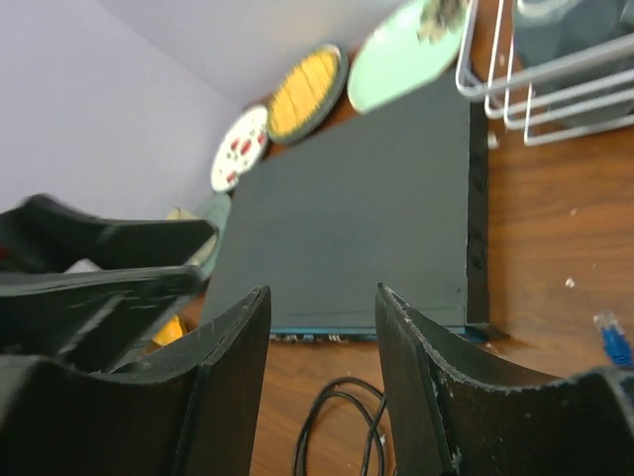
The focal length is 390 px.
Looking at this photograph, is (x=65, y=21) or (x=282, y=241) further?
(x=65, y=21)

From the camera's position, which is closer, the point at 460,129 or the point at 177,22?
the point at 460,129

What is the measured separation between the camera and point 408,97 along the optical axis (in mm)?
454

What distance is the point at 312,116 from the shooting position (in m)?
0.63

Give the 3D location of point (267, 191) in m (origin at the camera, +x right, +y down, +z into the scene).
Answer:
(-0.089, -0.081, 0.607)

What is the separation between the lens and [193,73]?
2.898 feet

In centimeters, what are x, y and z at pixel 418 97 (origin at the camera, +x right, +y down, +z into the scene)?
(10.6, -16.7, 44.2)

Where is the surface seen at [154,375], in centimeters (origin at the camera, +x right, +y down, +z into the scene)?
(-2.7, 2.1, 6.2)

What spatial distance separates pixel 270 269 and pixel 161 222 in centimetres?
27.2

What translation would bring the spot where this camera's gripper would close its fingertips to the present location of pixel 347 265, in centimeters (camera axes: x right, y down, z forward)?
(2.5, 0.5, 27.5)

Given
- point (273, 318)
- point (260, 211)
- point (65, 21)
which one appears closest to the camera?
point (273, 318)

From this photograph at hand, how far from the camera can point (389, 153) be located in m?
0.44

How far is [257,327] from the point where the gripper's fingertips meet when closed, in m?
0.04

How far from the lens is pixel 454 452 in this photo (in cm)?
6.5

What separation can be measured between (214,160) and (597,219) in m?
0.78

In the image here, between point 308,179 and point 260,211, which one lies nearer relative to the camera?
point 308,179

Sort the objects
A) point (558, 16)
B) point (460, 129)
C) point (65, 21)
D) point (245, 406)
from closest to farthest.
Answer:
point (245, 406) → point (558, 16) → point (460, 129) → point (65, 21)

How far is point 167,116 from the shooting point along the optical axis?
845 millimetres

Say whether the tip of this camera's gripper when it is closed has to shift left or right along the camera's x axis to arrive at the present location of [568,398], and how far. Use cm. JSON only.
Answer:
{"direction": "right", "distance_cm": 2.5}

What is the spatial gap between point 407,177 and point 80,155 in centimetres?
64.3

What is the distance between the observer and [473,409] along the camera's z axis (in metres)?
0.05

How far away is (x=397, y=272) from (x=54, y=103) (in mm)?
711

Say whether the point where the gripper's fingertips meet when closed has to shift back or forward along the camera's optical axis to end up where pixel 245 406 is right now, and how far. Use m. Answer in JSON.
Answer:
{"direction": "back", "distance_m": 0.047}

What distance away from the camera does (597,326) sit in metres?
0.28

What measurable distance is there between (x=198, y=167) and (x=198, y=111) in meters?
0.13

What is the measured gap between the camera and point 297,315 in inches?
17.82

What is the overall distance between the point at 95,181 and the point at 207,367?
80.7cm
